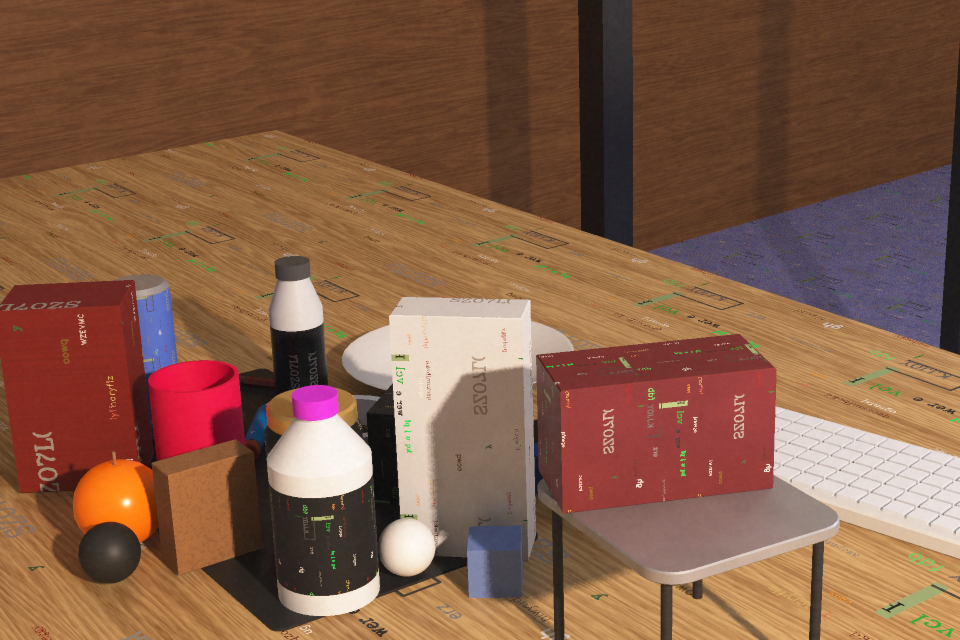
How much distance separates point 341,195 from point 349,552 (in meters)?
1.093

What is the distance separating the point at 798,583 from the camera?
1077 mm

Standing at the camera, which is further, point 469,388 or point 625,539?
point 469,388

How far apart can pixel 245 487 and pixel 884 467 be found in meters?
0.480

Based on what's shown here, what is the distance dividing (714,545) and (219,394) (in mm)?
439

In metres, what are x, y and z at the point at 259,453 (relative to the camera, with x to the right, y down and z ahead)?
(-0.179, 0.108, 1.289)

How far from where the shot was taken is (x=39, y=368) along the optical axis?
47.84 inches

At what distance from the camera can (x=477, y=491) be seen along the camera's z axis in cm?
110.3

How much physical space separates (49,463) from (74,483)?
0.025 m

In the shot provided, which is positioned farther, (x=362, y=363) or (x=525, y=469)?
(x=362, y=363)

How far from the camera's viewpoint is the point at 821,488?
117.5 cm

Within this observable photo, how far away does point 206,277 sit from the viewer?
1.770 m

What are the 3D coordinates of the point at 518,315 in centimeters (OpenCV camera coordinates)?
(2.6, -0.3, 106.1)

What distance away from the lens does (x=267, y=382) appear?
1436 mm

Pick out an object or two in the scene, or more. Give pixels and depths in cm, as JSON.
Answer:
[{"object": "block", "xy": [495, 562], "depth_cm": 106.4}]

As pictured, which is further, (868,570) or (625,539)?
(868,570)

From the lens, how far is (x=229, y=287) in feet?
5.686

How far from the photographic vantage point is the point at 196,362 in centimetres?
123.4
